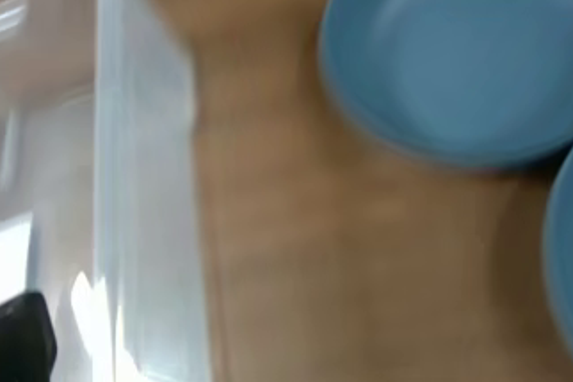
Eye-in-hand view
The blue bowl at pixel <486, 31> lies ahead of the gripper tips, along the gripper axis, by 0.31 m.
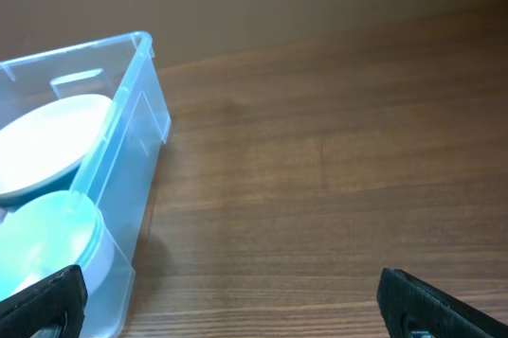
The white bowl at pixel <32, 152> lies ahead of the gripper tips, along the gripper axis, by 0.33 m.
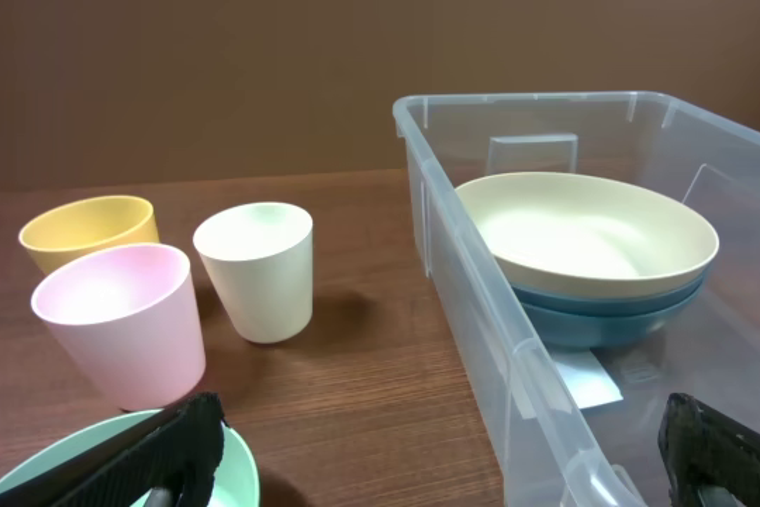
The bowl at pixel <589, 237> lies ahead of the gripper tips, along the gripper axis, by 0.30 m.
